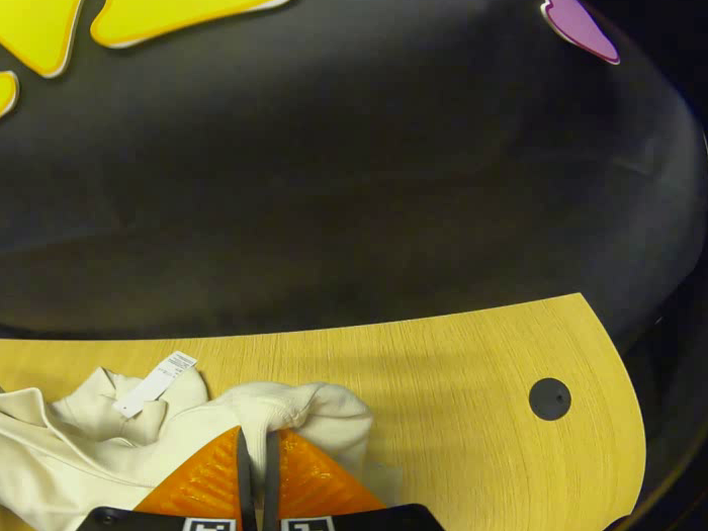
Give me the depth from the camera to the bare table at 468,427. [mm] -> 265 millimeters
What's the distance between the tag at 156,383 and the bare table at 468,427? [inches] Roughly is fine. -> 14 inches
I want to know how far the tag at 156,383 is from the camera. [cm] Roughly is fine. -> 30 centimeters
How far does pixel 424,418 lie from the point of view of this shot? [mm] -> 277 millimeters
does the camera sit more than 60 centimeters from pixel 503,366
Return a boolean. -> false
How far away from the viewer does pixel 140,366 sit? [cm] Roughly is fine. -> 32 centimeters
